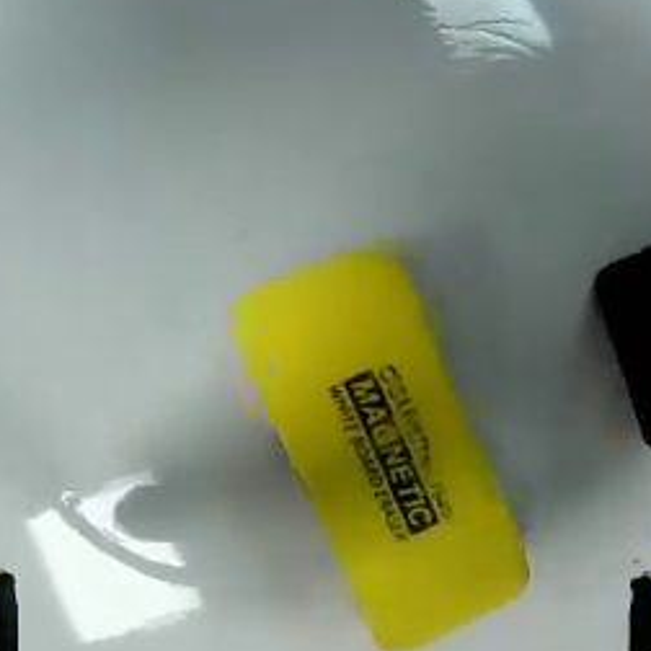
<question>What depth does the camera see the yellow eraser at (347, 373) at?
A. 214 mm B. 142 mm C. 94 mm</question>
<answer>B</answer>
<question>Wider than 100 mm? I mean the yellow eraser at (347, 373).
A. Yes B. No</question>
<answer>B</answer>
